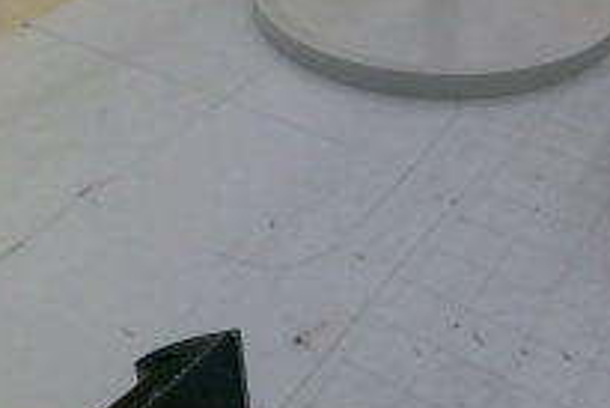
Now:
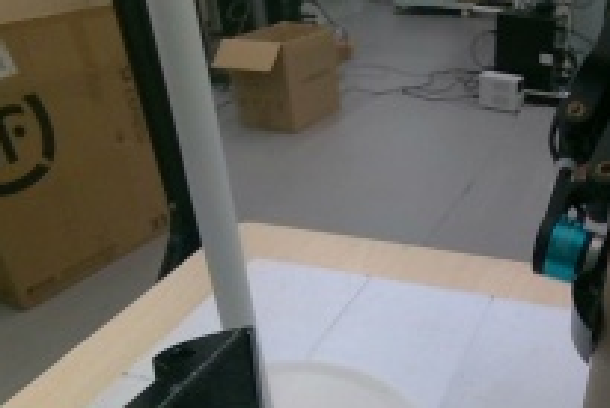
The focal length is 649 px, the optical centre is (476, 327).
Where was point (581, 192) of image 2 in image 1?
moved
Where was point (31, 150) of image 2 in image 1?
out of view
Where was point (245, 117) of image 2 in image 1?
out of view
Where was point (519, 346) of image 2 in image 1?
out of view
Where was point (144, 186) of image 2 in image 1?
out of view
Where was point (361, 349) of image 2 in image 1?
out of view
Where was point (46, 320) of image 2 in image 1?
hidden
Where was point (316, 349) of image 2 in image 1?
out of view
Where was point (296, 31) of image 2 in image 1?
out of view
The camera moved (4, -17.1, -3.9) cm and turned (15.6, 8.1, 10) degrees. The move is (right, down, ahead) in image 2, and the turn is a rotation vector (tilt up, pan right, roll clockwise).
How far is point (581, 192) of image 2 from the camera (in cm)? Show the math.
Same point in image 1: it moved, so can't triangulate
Depth ≈ 18.1 cm
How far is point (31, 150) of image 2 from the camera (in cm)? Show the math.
Same point in image 1: out of view, so can't triangulate
Depth ≈ 155.8 cm
